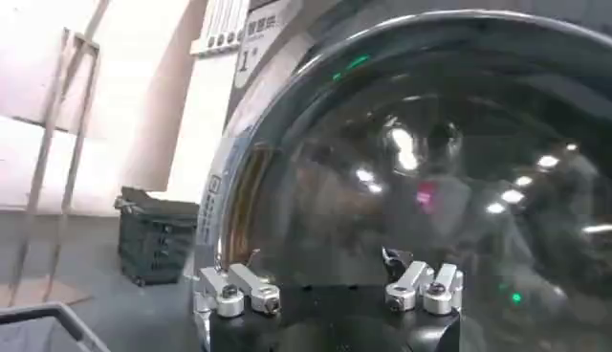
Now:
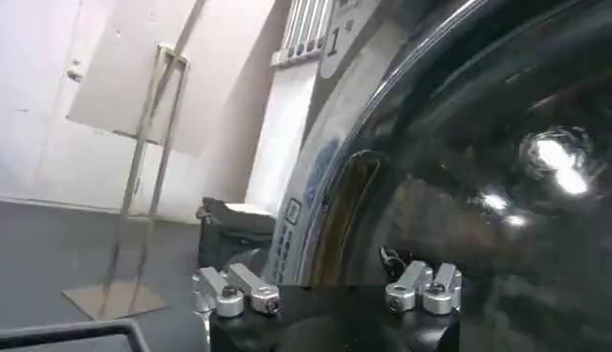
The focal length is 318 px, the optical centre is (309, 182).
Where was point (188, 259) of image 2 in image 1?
[108, 251]
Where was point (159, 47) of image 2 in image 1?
[66, 30]
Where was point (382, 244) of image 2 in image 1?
[278, 206]
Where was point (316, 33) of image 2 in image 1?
[235, 28]
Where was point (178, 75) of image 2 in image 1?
[90, 60]
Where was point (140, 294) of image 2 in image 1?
[54, 288]
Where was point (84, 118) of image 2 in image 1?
out of view
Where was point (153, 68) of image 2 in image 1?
[61, 52]
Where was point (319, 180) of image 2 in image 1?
[233, 163]
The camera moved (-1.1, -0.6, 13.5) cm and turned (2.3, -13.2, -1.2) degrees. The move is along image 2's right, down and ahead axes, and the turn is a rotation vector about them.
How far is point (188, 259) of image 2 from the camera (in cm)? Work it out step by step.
Same point in image 1: (108, 251)
Lens distortion: small
With the camera's turn undone = (108, 251) rotated by (-2.3, 13.2, 1.2) degrees = (196, 253)
Parallax in x = 196 - 188 = 8 px, too small to triangulate
Depth ≈ 200.0 cm
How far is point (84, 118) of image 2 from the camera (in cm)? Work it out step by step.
Same point in image 1: out of view, so can't triangulate
Depth ≈ 116.6 cm
